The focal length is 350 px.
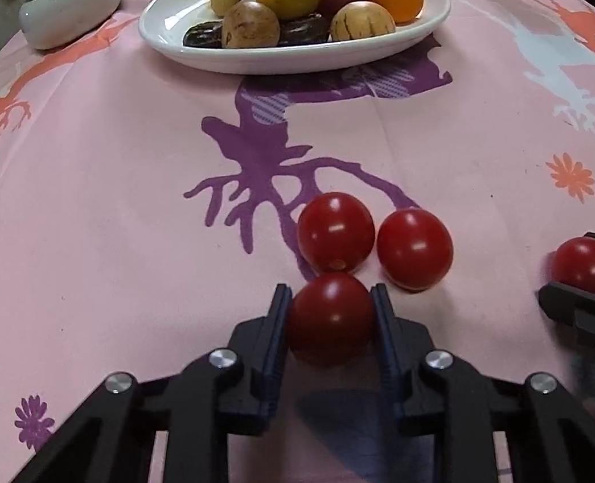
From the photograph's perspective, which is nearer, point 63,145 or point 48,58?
point 63,145

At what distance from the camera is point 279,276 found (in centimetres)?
13.7

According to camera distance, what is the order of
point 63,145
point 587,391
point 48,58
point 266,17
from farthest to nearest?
point 48,58 → point 63,145 → point 266,17 → point 587,391

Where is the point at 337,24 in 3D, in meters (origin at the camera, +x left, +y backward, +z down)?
(-0.022, -0.182, -0.131)

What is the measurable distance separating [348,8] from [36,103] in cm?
26.4

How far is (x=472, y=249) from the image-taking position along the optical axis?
0.445 feet

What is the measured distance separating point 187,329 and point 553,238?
6.52 inches

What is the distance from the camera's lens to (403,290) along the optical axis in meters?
0.129

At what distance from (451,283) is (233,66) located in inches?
6.34

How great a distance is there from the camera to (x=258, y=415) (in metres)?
0.071

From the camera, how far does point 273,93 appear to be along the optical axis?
19.3cm

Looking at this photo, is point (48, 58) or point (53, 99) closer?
point (53, 99)

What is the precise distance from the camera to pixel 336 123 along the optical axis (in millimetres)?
178

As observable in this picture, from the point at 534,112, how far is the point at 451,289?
0.147 metres

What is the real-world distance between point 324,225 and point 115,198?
113mm

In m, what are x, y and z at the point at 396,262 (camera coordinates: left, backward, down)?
(-0.034, -0.119, 0.008)

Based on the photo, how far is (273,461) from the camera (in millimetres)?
102

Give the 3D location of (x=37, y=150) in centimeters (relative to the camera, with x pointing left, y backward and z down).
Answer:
(18.3, -18.9, -5.6)

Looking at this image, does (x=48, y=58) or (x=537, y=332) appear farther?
(x=48, y=58)

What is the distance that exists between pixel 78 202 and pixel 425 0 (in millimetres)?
297

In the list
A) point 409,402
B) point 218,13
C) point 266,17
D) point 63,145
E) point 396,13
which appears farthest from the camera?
point 218,13

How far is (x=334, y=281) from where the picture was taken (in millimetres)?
111

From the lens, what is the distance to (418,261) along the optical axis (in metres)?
0.116
